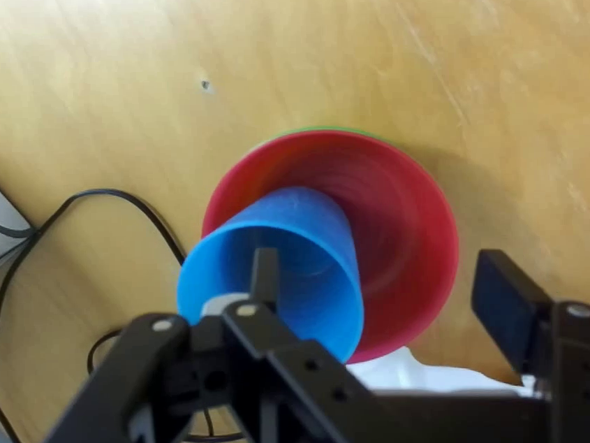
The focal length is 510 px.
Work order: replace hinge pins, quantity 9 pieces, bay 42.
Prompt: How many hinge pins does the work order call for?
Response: The work order calls for 9 pieces.

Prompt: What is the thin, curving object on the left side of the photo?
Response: A black cable

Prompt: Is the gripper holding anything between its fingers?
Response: No, it doesn't appear to be

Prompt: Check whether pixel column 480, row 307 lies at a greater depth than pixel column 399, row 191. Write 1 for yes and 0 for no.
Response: 0

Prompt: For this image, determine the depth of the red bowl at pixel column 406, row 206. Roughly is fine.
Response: ~27 centimeters

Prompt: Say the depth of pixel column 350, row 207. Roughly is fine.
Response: ~28 centimeters

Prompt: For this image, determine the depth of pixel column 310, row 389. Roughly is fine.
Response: ~9 centimeters

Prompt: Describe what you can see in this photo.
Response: A blue cup lies tilted inside a red bowl on a light wooden surface, and a green rim shows behind the bowl's far edge. A black gripper reaches in from the bottom, with a dark cord to the left and something white beside the bowl.

